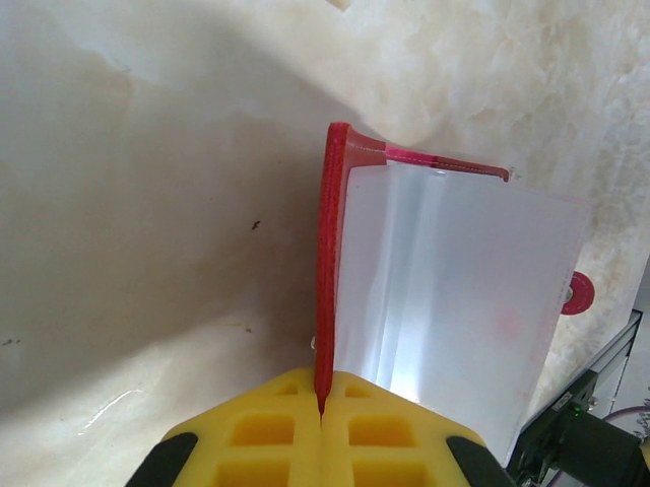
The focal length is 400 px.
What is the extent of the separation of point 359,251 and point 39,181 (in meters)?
0.09

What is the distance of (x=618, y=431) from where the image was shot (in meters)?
0.36

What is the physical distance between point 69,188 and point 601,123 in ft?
1.05

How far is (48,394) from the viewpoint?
88 mm

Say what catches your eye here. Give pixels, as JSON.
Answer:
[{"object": "clear pocket", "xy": [457, 294]}]

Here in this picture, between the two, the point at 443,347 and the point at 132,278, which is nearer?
the point at 132,278

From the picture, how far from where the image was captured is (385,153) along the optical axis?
0.14 metres

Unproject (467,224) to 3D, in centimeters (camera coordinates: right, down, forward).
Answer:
(5.3, -0.8, 14.1)

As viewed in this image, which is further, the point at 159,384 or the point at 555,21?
the point at 555,21

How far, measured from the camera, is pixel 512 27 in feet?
0.56

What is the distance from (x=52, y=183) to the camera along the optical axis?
7.9 centimetres

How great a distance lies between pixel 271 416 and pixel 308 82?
0.283 feet

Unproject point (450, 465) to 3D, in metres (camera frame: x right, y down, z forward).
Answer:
(0.019, 0.031, 0.056)

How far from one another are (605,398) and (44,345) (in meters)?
0.71

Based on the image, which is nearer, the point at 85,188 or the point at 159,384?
the point at 85,188

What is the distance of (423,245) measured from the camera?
149 mm

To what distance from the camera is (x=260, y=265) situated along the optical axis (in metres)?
0.12

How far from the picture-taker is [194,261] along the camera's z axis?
103mm
